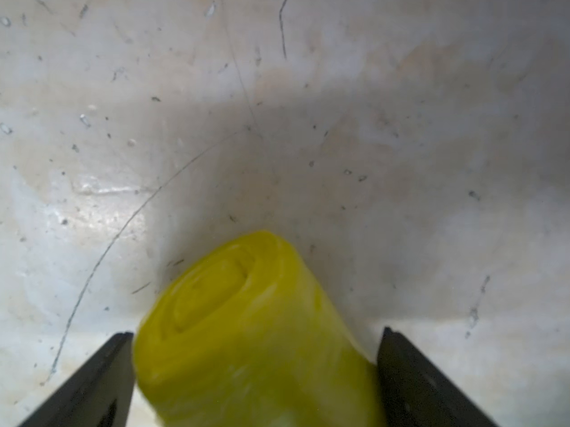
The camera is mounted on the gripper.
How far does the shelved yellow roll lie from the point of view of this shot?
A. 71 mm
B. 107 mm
A.
